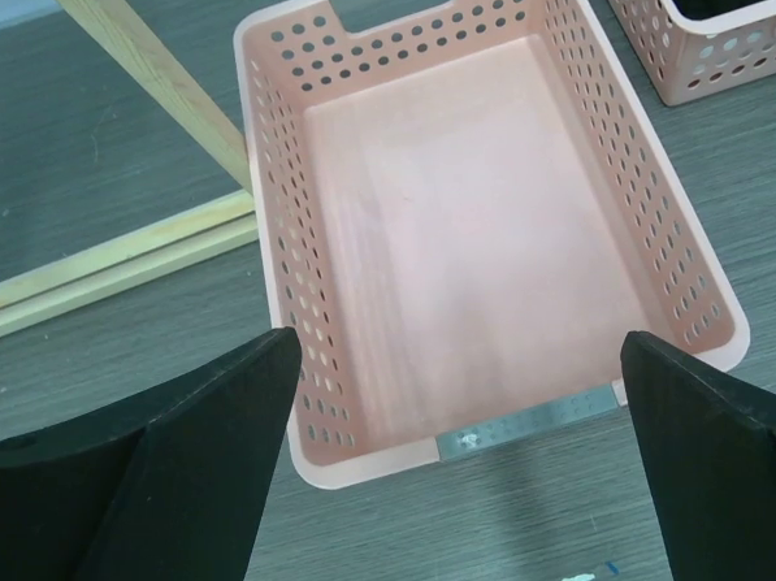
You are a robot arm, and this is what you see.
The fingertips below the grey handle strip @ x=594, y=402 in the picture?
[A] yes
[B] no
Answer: [B]
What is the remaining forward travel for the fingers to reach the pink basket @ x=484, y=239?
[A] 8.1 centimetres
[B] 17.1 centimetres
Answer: [B]
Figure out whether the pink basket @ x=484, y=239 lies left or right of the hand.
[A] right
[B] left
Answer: [A]
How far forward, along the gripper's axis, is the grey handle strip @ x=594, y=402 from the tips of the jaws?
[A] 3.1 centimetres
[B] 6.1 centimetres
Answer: [A]
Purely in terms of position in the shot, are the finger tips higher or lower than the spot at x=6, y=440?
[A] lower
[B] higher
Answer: [B]
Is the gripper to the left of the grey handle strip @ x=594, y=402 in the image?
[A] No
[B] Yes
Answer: [B]
